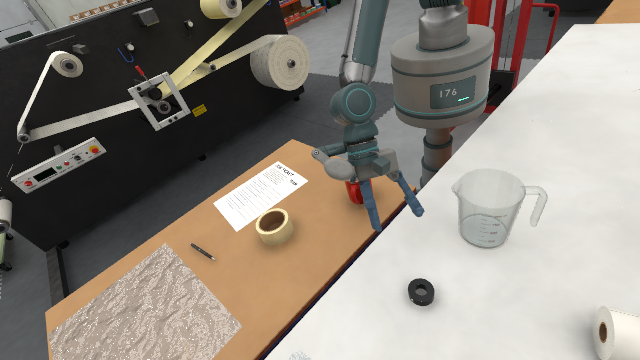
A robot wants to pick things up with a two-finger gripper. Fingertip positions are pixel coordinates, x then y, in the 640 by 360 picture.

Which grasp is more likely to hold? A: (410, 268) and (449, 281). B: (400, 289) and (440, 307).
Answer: B

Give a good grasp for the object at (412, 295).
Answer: [[402, 292], [440, 295]]

